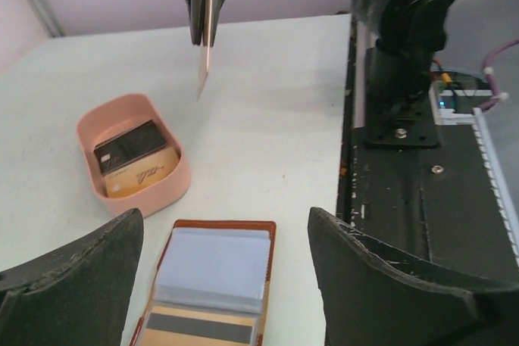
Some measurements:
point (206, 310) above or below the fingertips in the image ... Below.
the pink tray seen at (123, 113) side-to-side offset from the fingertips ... 14.3 cm left.
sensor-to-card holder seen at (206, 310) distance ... 25.9 cm.
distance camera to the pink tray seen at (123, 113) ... 45.0 cm.
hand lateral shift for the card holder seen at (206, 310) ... 1.6 cm left.
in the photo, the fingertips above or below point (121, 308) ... Above.
